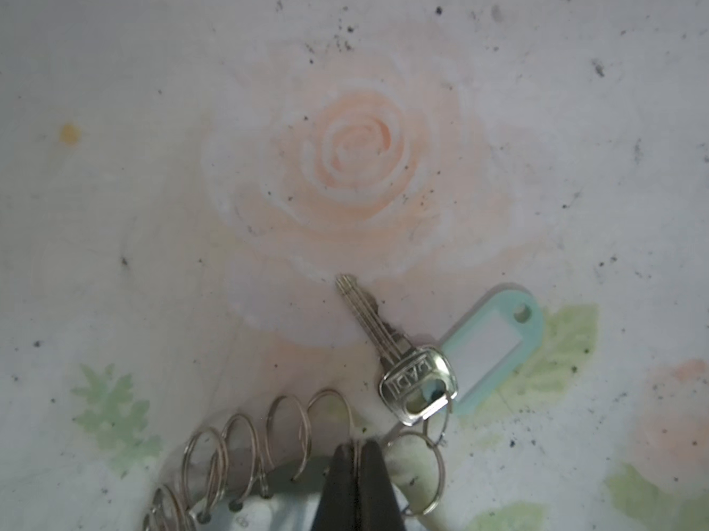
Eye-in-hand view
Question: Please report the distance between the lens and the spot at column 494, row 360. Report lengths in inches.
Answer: ~4.9 inches

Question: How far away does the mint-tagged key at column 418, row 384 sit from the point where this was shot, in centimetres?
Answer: ~12.3 centimetres

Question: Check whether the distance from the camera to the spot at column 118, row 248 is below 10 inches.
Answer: Yes

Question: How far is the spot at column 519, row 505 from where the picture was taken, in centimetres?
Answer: ~13.0 centimetres

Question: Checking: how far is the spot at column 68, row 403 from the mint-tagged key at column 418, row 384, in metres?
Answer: ~0.112 metres

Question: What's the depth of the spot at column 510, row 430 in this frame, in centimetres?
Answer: ~12.7 centimetres

